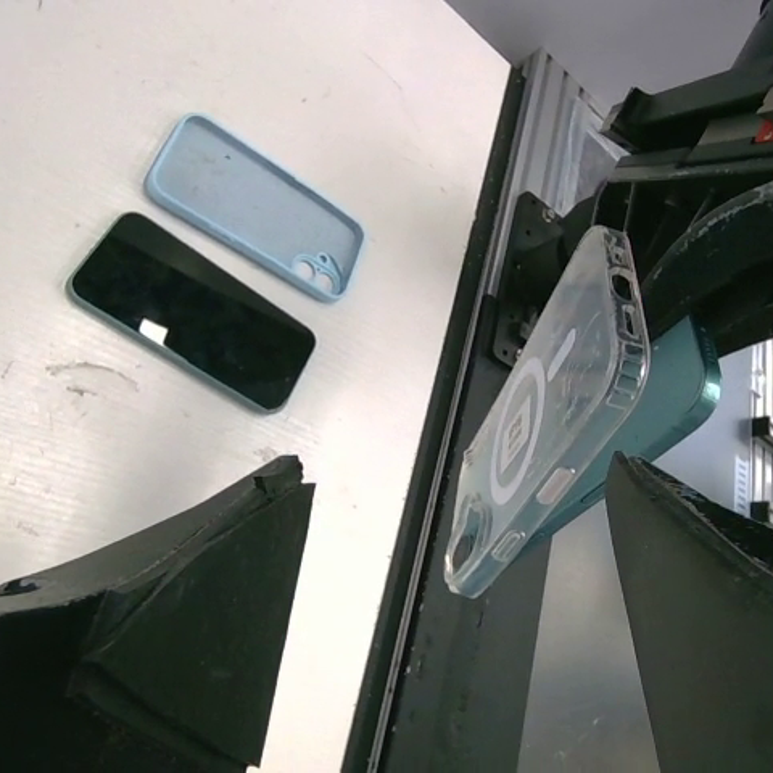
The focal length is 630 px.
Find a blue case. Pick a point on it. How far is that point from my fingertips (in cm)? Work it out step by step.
Where the fingertips would meet: pixel (463, 469), depth ≈ 14.9 cm
Blue case: pixel (210, 177), depth ≈ 42.9 cm
Forward = object depth − fingertip depth = 42.9 − 14.9 = 28.0 cm
Right of the fingertips ≈ -17.3 cm
Down from the fingertips ≈ -16.5 cm
Total distance = √(forward² + right² + down²) = √(28.0² + (-17.3)² + (-16.5)²) = 36.8 cm
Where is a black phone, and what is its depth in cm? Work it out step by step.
Pixel: (142, 281)
Edge pixels: (93, 248), (295, 382)
Size in pixels = √((295 − 93)² + (382 − 248)²) = 242 px
Real size ≈ 14.5 cm
Distance = focal length × real size / size in pixels = 630 × 14.5 / 242 = 37.7 cm
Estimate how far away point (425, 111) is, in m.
0.587
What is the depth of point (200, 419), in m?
0.397
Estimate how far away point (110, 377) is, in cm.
36.8
